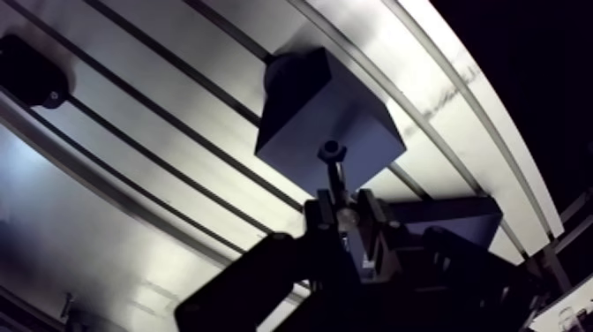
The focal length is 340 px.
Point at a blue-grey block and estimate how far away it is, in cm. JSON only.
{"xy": [322, 108], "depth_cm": 20.5}
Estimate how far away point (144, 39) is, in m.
0.252
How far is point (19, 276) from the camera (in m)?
0.477
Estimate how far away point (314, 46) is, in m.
0.251
